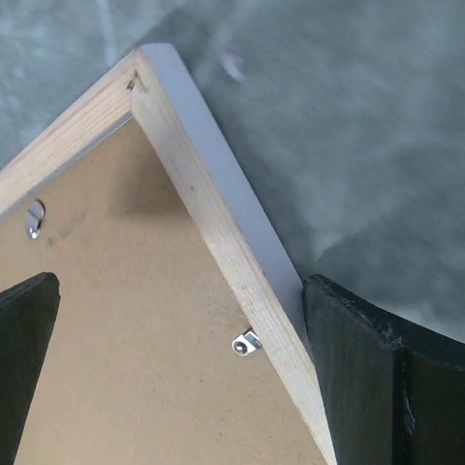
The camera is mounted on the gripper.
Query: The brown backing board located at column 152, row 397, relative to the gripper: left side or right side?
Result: Left.
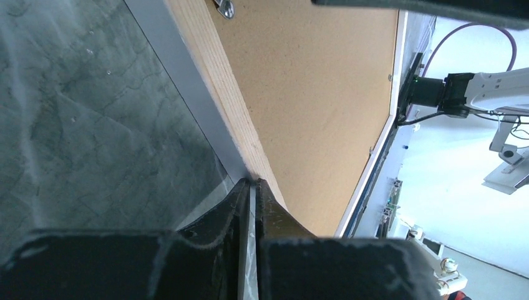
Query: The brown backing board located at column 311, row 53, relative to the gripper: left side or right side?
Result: Right.
